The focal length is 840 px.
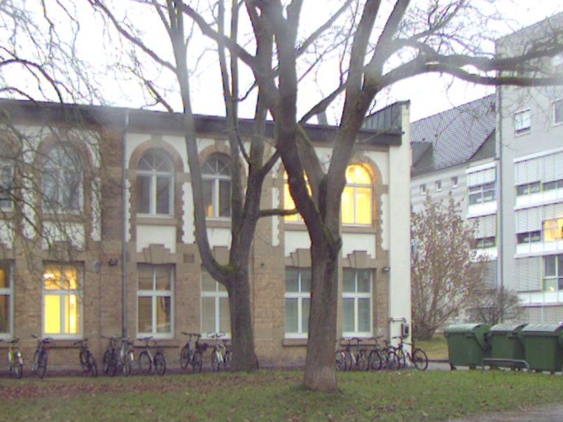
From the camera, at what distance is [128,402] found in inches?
493

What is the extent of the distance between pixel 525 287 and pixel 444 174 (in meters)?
11.1

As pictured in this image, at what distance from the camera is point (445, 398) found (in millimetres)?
14280

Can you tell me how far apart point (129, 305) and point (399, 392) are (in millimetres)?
11637

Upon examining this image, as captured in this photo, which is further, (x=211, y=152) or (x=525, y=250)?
(x=525, y=250)

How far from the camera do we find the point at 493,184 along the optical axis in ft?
206

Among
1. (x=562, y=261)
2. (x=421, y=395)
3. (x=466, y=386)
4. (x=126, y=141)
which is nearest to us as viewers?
(x=421, y=395)

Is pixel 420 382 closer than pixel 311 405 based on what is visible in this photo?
No

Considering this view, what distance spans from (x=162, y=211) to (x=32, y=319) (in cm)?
786

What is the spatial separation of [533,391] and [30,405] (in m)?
9.07

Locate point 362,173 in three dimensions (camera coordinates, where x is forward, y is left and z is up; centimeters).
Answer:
(2921, -269, 116)

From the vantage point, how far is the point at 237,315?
20276mm

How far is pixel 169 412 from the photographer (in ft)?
37.1

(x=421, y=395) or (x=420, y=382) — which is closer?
(x=421, y=395)

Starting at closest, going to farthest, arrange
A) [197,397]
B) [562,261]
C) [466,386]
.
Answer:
[197,397]
[466,386]
[562,261]

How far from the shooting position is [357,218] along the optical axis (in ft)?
94.9

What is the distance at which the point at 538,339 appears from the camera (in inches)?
916

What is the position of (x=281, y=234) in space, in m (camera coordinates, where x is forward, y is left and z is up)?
(27.35, 0.05, -0.75)

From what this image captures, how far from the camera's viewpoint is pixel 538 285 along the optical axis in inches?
2186

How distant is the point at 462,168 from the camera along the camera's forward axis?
62.2 m

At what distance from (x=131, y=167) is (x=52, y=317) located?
7306 mm

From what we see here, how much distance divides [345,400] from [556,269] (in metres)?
45.7

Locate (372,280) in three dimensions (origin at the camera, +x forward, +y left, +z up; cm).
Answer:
(2882, -302, -228)
